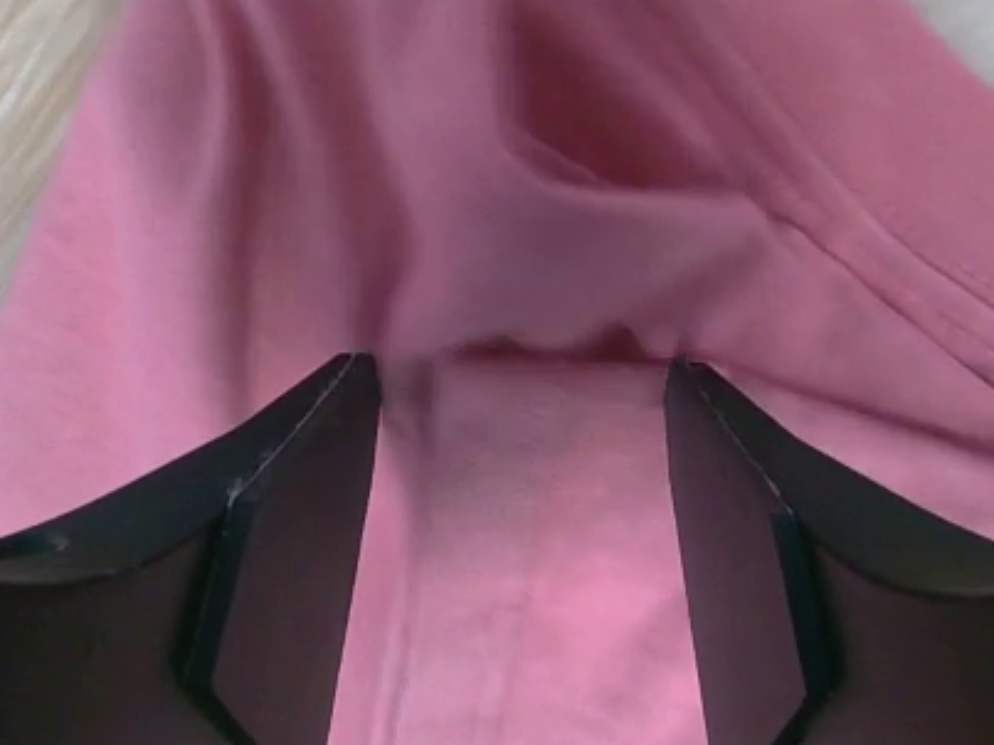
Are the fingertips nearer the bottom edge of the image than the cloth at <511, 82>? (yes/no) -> Yes.
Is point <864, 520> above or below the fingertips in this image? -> Below.
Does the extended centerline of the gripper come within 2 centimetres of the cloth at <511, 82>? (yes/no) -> No.
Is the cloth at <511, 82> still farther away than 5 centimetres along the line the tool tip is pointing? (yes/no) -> No.
